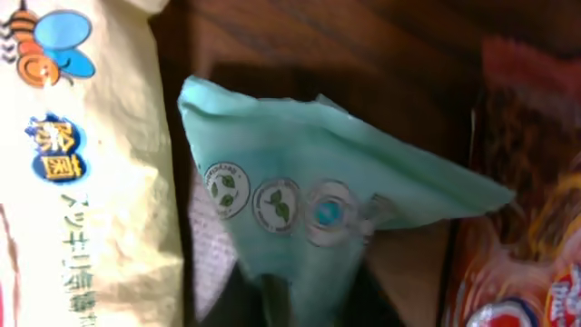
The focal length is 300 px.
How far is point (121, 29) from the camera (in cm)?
7.2
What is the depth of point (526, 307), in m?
0.085
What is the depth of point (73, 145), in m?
0.073
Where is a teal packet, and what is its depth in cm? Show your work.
Position in the image: (315, 181)
Endpoints: (280, 278), (358, 120)
Span in pixels = sqrt((358 - 280)^2 + (278 - 120)^2) = 176 px
Actual span: about 4.4 cm
Distance = focal length * actual span / span in pixels = 300 * 4.4 / 176 = 7.5 cm
